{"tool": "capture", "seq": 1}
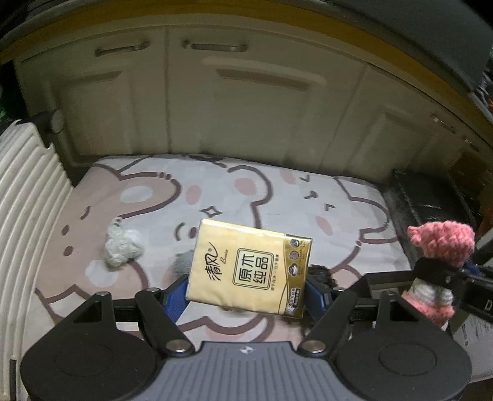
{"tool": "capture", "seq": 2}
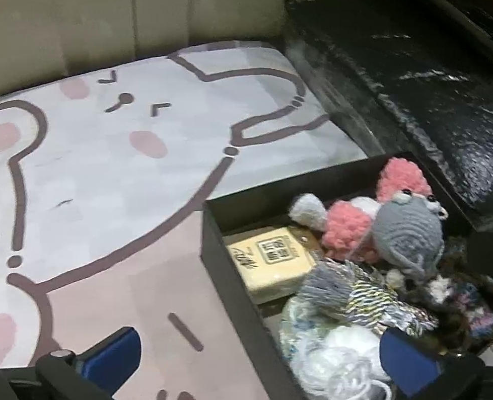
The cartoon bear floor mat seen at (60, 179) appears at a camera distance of 0.325 m.
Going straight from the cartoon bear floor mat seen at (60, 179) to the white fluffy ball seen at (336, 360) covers 0.287 m.
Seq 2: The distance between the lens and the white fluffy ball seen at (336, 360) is 0.177 m.
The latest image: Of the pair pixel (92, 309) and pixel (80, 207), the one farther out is pixel (80, 207).
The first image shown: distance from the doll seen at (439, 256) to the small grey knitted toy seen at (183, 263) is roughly 0.283 m
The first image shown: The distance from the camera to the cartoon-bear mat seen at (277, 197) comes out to 0.451 m.
